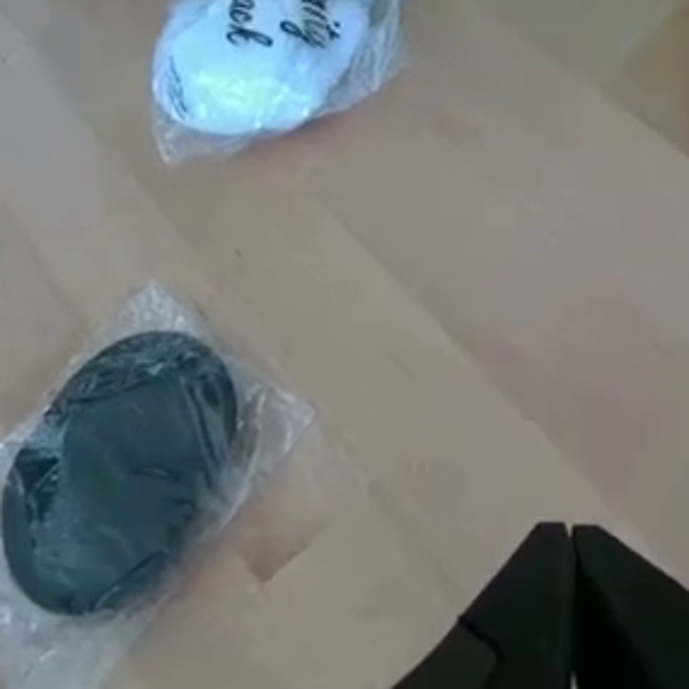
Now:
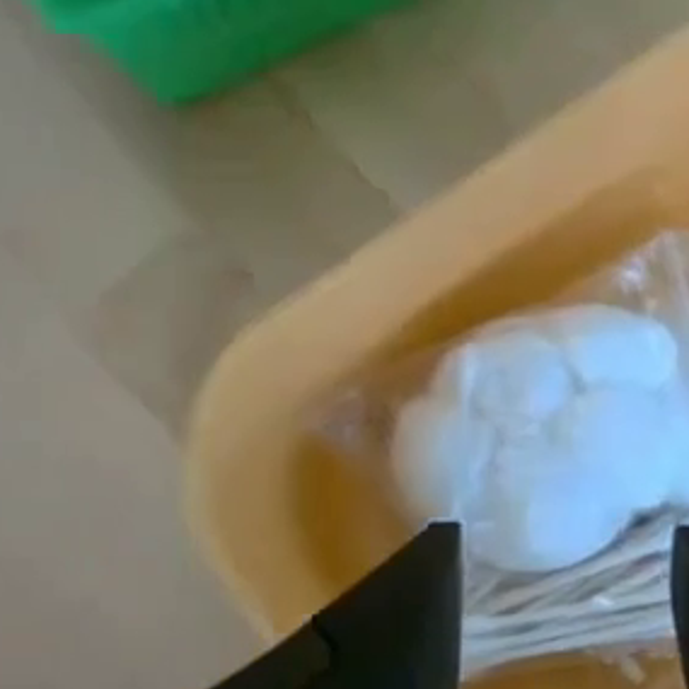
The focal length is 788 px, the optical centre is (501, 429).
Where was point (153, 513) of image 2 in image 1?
[679, 220]
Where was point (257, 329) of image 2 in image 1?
out of view
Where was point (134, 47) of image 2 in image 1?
out of view
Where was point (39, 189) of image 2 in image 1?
out of view
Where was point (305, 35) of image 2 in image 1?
out of view
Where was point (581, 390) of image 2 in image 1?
out of view
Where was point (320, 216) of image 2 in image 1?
out of view
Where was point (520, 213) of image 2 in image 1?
out of view
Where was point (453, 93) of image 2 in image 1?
out of view
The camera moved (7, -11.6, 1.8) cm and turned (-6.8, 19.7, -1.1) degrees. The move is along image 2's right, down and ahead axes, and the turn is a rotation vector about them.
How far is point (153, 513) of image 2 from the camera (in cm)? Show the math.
Same point in image 1: (679, 220)
Lens distortion: small
With the camera's turn undone = (679, 220) rotated by (6.8, -19.7, 1.1) degrees = (411, 121)
Shift in y = 121 - 513 = -392 px
Pixels from centre = 121 - 429 = -308 px
Depth = (focal length · move down - pixels from centre · move ahead) / shift = (788 · (-11.6) - (-308) · 1.8) / (-392) = (-9140.8 - (-554.4)) / (-392) = -8586.4 / (-392) = 21.9 cm
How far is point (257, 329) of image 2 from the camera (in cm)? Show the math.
Same point in image 1: out of view, so can't triangulate
Estimated depth ≈ 14.7 cm
